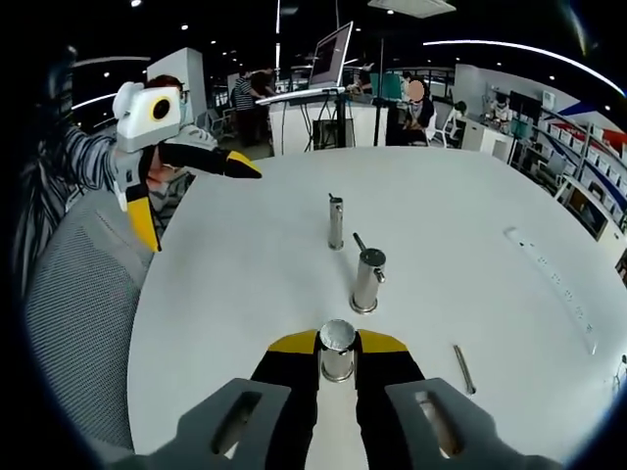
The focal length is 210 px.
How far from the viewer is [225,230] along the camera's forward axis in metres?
0.282

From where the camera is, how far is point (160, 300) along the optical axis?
0.604 ft

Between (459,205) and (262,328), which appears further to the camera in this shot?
(459,205)

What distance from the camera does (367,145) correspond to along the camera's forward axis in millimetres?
1935

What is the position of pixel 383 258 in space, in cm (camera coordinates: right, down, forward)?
(4.2, 1.3, 14.6)

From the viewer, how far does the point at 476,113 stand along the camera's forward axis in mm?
3434

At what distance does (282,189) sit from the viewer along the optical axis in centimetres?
36.7

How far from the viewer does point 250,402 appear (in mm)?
45

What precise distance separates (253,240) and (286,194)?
12.3 centimetres

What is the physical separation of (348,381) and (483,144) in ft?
11.563

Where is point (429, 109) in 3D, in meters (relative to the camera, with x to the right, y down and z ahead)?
(1.158, -1.463, 1.773)

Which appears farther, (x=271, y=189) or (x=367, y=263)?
(x=271, y=189)

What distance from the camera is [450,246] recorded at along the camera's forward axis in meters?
0.246

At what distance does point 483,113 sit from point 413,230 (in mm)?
5855

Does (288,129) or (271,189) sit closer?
(271,189)

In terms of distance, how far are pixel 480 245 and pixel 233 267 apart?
1.109 feet

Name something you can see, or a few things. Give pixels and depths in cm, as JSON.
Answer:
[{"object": "loose thin metal cotter pin", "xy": [464, 368], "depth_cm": 12.6}]

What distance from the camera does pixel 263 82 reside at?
2.745 meters
